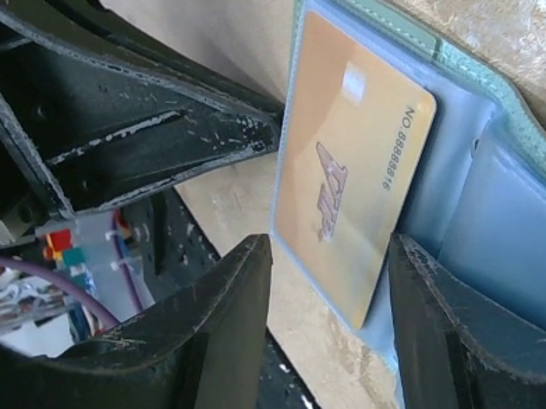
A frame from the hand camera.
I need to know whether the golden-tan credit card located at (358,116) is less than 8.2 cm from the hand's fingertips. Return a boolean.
true
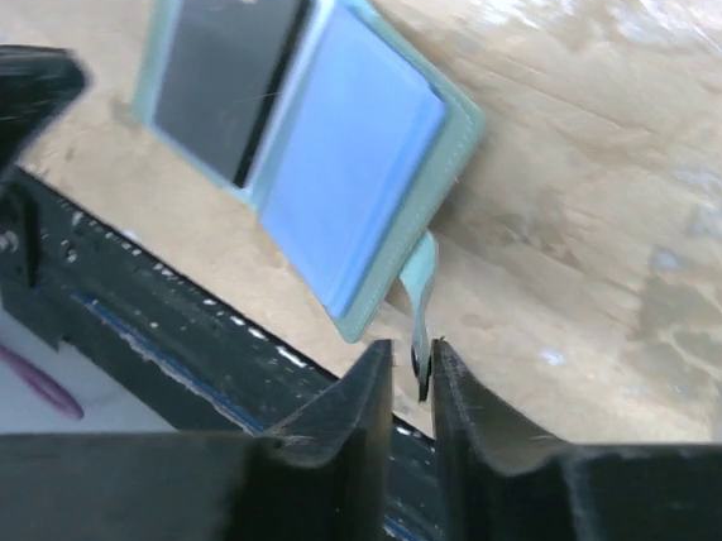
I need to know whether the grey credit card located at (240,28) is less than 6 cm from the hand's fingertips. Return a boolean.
false
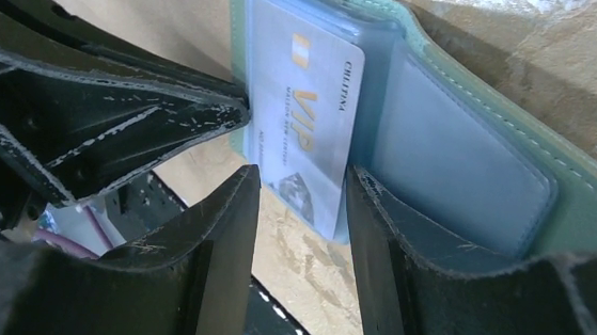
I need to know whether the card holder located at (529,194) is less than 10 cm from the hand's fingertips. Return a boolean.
true
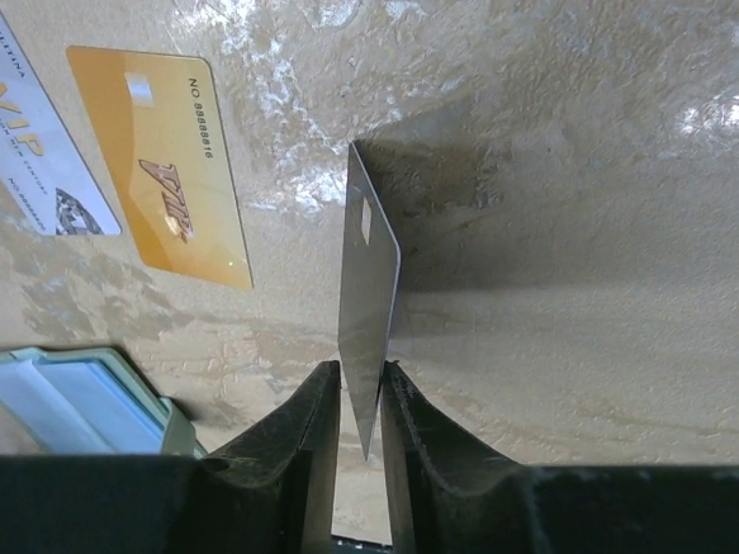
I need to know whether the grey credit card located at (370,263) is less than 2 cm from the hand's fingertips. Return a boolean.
false
